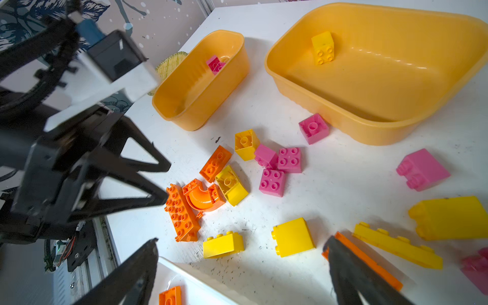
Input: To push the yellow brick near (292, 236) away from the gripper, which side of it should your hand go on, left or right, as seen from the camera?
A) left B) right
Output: A
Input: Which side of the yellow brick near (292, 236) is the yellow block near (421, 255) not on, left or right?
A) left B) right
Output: A
